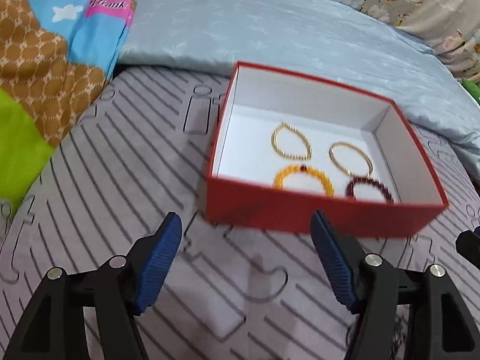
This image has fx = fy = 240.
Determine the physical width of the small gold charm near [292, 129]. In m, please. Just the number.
0.055

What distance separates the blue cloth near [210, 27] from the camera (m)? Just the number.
0.432

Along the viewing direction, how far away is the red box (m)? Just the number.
0.308

